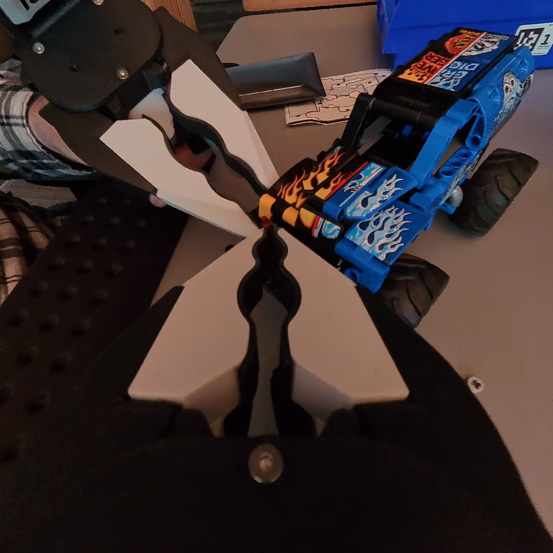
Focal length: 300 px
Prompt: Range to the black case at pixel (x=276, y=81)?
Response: 342 mm.

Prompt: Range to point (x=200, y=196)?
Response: 153 mm.

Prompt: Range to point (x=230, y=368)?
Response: 70 mm.

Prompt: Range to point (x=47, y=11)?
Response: 138 mm.

